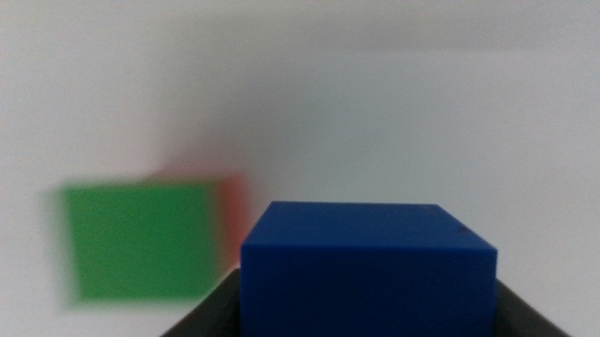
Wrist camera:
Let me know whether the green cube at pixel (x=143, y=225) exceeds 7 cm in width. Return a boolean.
false
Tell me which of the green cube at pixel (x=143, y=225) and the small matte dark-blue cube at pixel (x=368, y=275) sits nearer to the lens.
the small matte dark-blue cube
